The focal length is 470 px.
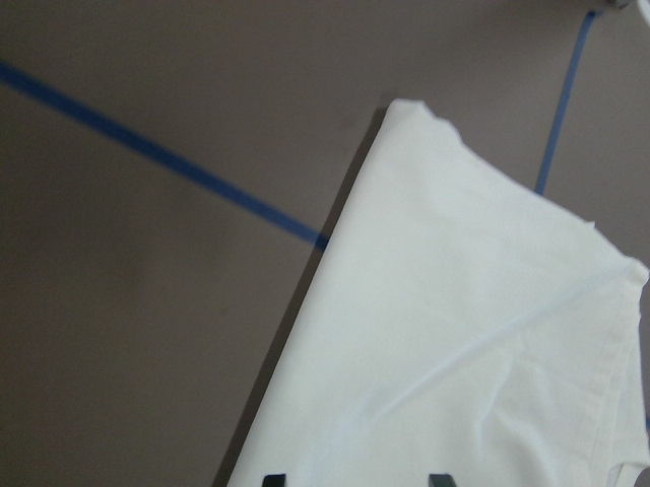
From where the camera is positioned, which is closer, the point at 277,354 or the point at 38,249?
the point at 38,249

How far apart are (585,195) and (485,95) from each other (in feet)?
0.469

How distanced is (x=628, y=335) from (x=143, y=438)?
43.7 cm

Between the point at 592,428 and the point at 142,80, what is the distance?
0.451m

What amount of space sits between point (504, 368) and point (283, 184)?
0.753ft

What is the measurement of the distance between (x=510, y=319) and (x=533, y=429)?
91 millimetres

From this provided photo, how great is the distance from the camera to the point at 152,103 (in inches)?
11.25

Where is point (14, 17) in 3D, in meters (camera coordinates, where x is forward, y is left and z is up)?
(0.259, 0.172, 0.127)

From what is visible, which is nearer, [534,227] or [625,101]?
[534,227]

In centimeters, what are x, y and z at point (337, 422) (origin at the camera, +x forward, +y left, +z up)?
(30.6, -0.8, -11.4)

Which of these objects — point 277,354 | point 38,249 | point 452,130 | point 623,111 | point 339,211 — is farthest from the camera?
point 623,111

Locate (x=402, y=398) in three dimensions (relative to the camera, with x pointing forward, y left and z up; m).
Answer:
(0.331, -0.054, -0.106)

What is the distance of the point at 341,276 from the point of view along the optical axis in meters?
0.323

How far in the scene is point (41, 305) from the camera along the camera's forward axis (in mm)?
244

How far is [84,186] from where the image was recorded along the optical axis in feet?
0.861

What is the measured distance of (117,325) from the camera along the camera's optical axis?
25.8 centimetres

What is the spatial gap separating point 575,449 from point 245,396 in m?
0.297

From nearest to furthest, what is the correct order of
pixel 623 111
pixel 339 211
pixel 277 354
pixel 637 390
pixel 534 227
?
pixel 277 354, pixel 339 211, pixel 534 227, pixel 637 390, pixel 623 111

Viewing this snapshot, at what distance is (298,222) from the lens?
0.316m

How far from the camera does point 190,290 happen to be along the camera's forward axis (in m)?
0.278

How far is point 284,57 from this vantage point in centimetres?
33.1

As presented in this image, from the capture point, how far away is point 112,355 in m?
0.254

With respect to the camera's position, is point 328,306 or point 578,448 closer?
point 328,306
